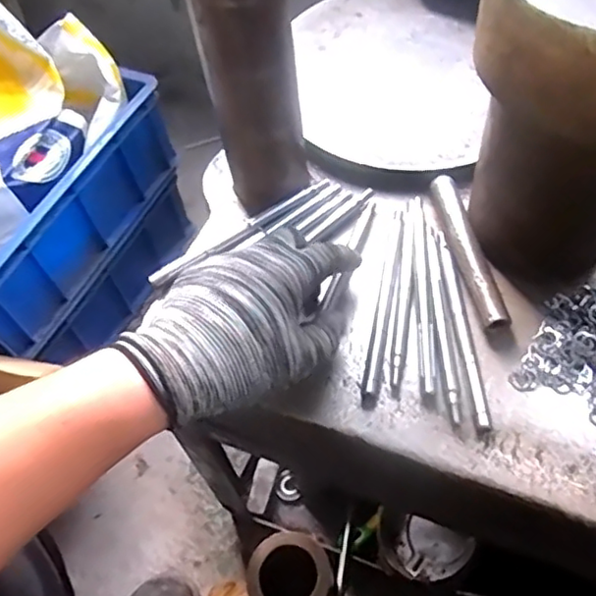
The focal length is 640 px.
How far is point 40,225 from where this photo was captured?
77.3 cm

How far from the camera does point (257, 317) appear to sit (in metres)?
0.383

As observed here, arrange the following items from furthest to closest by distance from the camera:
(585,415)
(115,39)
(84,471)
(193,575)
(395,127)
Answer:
(115,39)
(193,575)
(395,127)
(585,415)
(84,471)

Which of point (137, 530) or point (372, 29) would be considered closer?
point (372, 29)

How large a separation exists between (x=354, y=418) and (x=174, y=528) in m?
0.501

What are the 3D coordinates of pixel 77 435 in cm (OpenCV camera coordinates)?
(-11.7, 7.4, 35.5)

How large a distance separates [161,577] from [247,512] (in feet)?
0.397

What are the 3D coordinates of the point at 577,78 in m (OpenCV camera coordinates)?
(0.144, -0.114, 0.315)

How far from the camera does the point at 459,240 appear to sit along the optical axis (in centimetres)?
48.2

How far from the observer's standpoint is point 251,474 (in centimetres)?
81.9

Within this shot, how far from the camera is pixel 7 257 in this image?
0.743 m

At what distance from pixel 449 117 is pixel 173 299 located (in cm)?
29.1

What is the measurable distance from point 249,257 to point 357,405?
12.6 centimetres

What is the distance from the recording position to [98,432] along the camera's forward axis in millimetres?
359

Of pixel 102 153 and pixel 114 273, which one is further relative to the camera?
pixel 114 273

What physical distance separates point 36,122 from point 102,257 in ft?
0.620

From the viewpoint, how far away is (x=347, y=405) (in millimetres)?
435

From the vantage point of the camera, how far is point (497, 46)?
13.65 inches

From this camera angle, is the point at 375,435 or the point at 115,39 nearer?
the point at 375,435

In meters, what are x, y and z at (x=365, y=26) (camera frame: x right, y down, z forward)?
(0.067, -0.267, 0.620)

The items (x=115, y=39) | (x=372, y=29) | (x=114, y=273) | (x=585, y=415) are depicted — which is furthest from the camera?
(x=115, y=39)

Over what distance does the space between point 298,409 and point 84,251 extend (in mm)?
526

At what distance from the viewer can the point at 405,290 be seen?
473 mm
